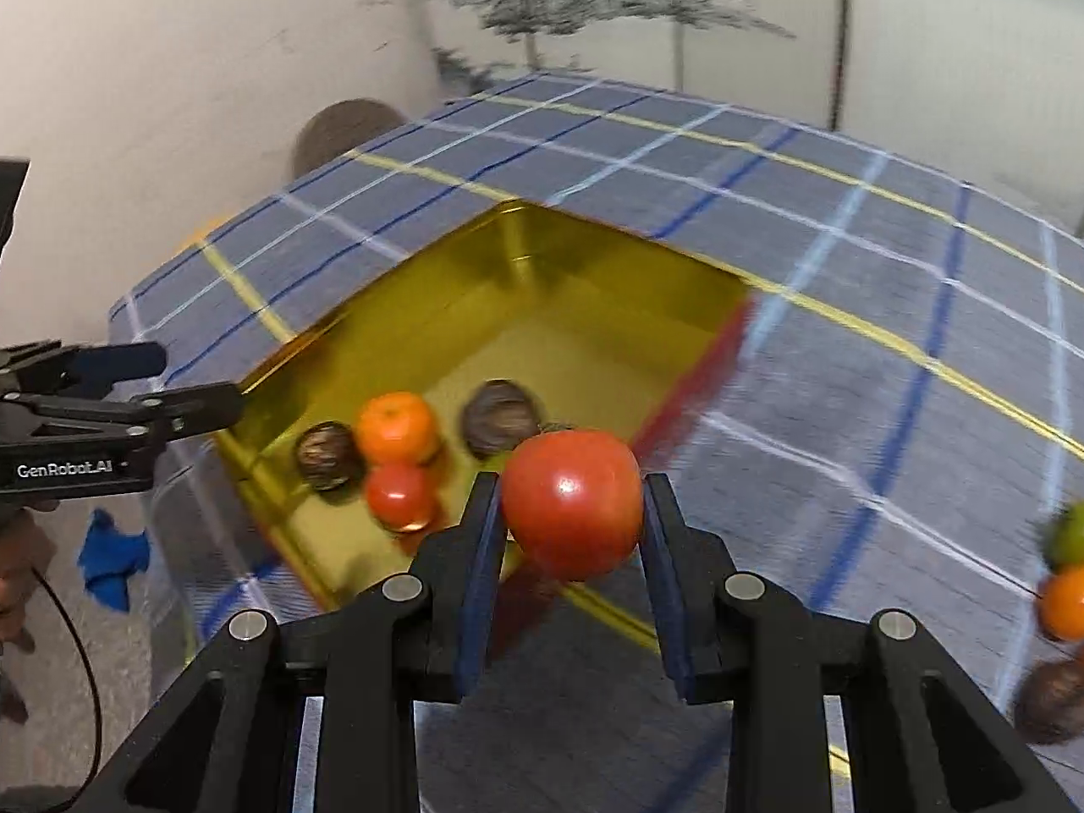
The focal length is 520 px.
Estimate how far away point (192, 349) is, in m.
0.33
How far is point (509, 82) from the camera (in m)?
0.73
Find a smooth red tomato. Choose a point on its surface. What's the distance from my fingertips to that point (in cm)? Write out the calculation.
Where the fingertips would meet: at (573, 499), depth ≈ 12.9 cm
Smooth red tomato: at (570, 485), depth ≈ 10.0 cm
Forward = object depth − fingertip depth = 10.0 − 12.9 = -2.9 cm
Right of the fingertips ≈ -0.1 cm
Down from the fingertips ≈ -1.1 cm
Total distance = √(forward² + right² + down²) = √((-2.9)² + (-0.1)² + (-1.1)²) = 3.1 cm
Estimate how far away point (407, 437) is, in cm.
22.5
